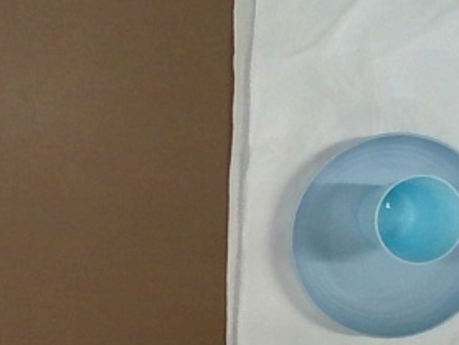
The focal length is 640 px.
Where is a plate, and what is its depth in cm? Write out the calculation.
Position in the image: (373, 294)
Opposite edges: (394, 134), (394, 335)
Size in the image = 335 − 134 = 201 px
Actual size ≈ 19.6 cm
Depth = focal length × actual size / size in the image = 640 × 19.6 / 201 = 62.4 cm
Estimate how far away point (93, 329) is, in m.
0.647
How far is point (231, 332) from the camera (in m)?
0.645
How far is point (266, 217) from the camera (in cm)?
63.1
